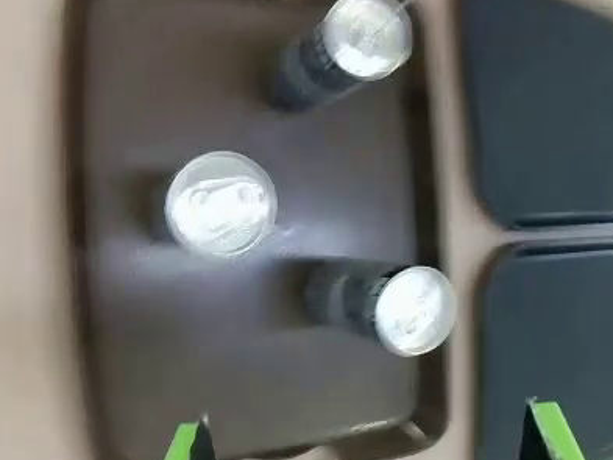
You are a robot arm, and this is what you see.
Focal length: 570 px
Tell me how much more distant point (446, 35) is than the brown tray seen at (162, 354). 9.8 cm
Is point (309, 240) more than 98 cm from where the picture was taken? No
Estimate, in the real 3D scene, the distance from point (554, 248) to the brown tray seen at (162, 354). 38.5 cm
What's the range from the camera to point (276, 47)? 41.5 cm
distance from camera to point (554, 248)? 53.0 cm
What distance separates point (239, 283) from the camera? 40.4 cm
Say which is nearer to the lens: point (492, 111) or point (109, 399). Point (109, 399)
